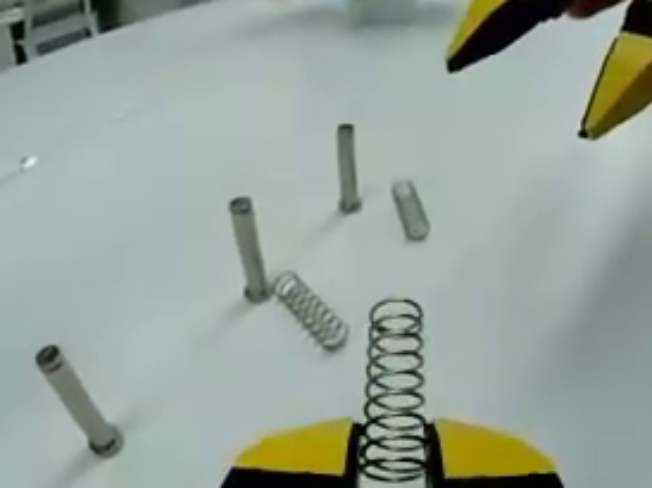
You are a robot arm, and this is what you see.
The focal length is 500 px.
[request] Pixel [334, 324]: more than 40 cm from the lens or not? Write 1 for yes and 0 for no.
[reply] 0
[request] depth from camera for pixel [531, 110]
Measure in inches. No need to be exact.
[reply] I'd say 18 in.
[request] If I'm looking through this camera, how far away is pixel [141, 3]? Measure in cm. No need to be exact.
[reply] 217 cm from the camera.
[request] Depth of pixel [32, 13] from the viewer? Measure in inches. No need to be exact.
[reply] Approximately 94 in.
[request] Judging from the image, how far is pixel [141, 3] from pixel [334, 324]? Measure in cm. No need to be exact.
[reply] Roughly 246 cm in a straight line.
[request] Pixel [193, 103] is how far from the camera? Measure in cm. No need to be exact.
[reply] 55 cm, roughly.
